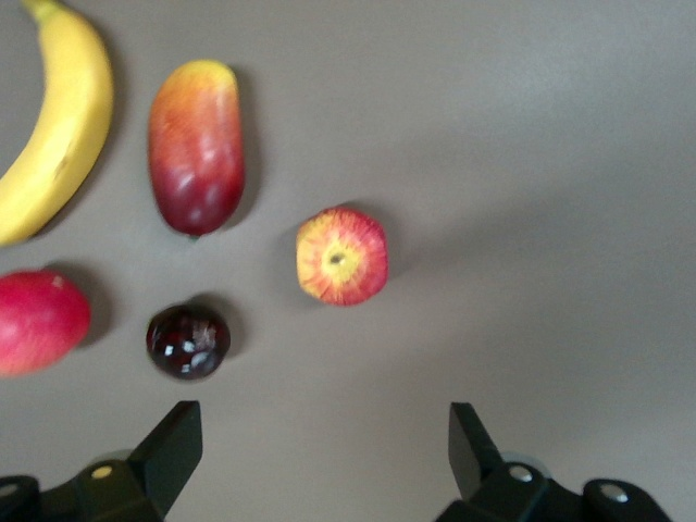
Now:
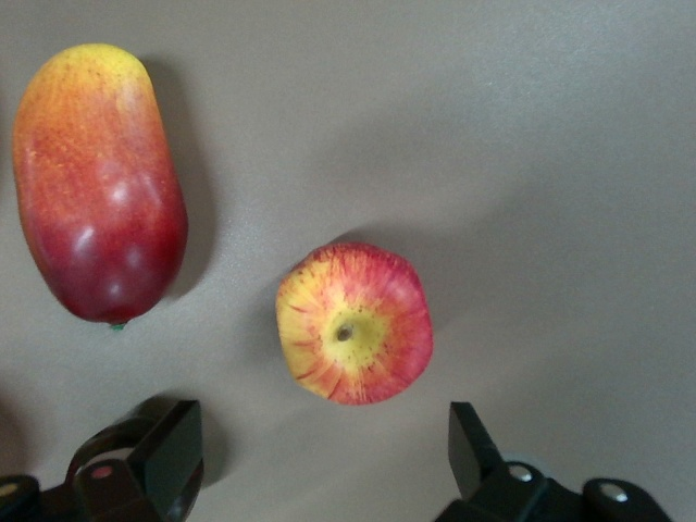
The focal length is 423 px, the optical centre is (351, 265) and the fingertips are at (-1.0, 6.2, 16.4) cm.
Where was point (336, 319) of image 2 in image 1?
[332, 250]
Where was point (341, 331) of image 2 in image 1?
[334, 258]
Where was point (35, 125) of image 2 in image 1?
[169, 109]
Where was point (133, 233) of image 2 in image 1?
[214, 182]
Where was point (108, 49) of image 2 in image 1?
[215, 65]
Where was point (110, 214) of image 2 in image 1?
[203, 168]
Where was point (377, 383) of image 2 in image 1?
[350, 292]
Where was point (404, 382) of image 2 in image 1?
[366, 294]
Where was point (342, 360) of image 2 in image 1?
[331, 275]
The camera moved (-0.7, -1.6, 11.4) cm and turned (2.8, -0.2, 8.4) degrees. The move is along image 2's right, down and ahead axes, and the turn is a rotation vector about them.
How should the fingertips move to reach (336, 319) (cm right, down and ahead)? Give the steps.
Match in image 1: (332, 250)
Lens distortion: small
Corrected for the turn = (332, 250) rotated by (-2.8, 0.2, -8.4) degrees = (333, 273)
Parallax in y = 273 - 319 = -46 px
Pixels from centre = 273 - 265 = 8 px
Depth = (focal length * move down - pixels from centre * move ahead) / parallax = (423 * (-1.6) - 8 * 11.4) / (-46) = (-676.8 - 91.2) / (-46) = -768 / (-46) = 16.7 cm
Right of the camera = (x - centre x) * depth / focal length = (336 - 351) * 16.7 / 423 = -0.6 cm
Down from the camera = (y - centre y) * depth / focal length = (319 - 265) * 16.7 / 423 = 2.1 cm
From the fingertips = (right, down, depth) - fingertips = (-0.6, 2.1, 16.7) - (-1.0, 6.2, 16.4) = (0.4, -4.1, 0.3) cm
Is that point where the fingertips would close? no
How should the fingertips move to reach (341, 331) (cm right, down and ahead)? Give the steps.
Match in image 1: (334, 258)
Lens distortion: small
Corrected for the turn = (334, 258) rotated by (-2.8, 0.2, -8.4) degrees = (336, 281)
Parallax in y = 281 - 331 = -50 px
Pixels from centre = 281 - 265 = 16 px
Depth = (focal length * move down - pixels from centre * move ahead) / parallax = (423 * (-1.6) - 16 * 11.4) / (-50) = (-676.8 - 182.4) / (-50) = -859.2 / (-50) = 17.2 cm
Right of the camera = (x - centre x) * depth / focal length = (341 - 351) * 17.2 / 423 = -0.4 cm
Down from the camera = (y - centre y) * depth / focal length = (331 - 265) * 17.2 / 423 = 2.7 cm
From the fingertips = (right, down, depth) - fingertips = (-0.4, 2.7, 17.2) - (-1.0, 6.2, 16.4) = (0.6, -3.5, 0.8) cm
Is that point where the fingertips would close? no
